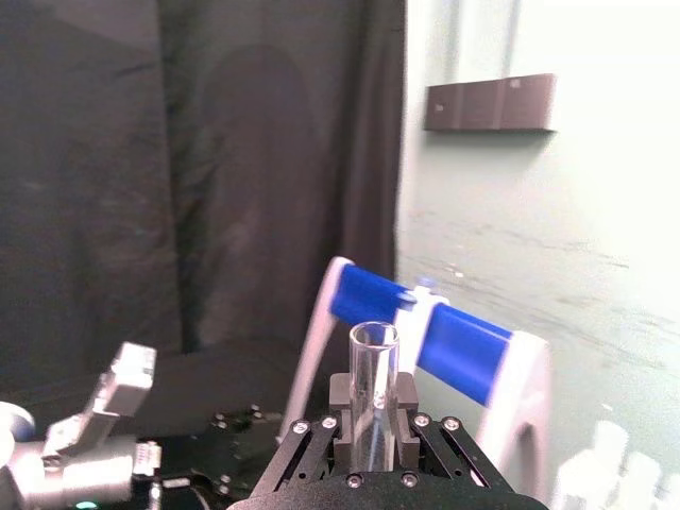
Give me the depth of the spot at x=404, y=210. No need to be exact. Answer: Around 97 centimeters.
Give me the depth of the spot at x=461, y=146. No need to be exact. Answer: Around 83 centimeters.
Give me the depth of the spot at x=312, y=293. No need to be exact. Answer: Around 93 centimeters.
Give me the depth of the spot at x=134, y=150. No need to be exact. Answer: Around 68 centimeters.
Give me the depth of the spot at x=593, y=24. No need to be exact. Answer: Around 62 centimeters.
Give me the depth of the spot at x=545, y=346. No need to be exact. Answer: Around 35 centimeters.
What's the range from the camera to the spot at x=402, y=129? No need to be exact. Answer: Around 92 centimeters.
